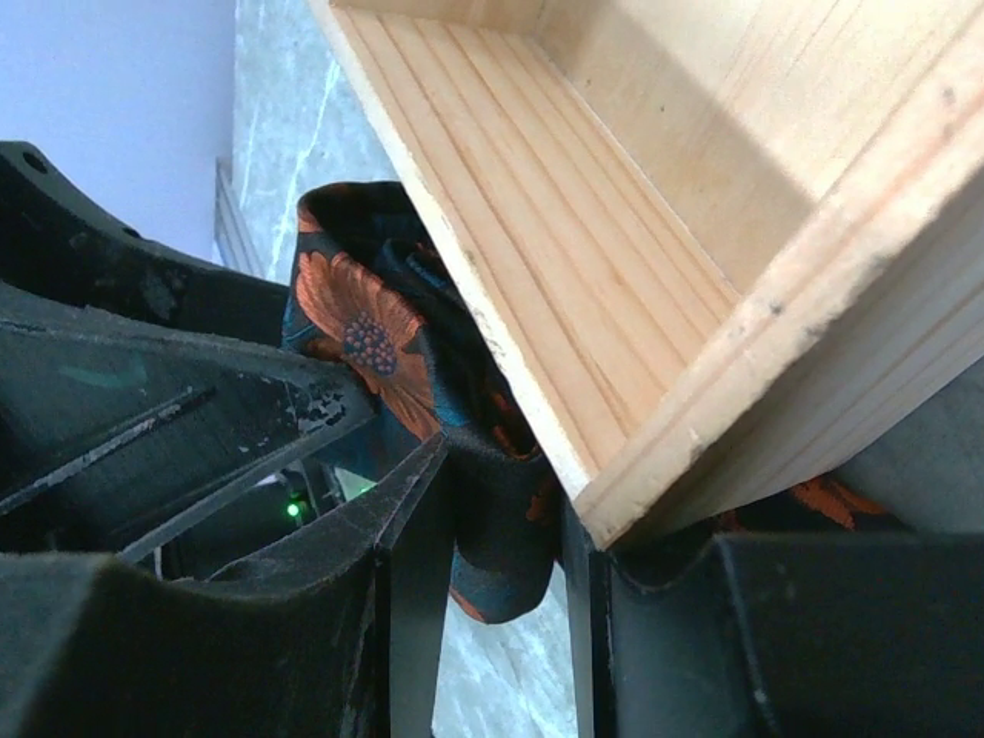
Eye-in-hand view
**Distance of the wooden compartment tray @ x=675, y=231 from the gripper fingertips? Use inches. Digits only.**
2.4

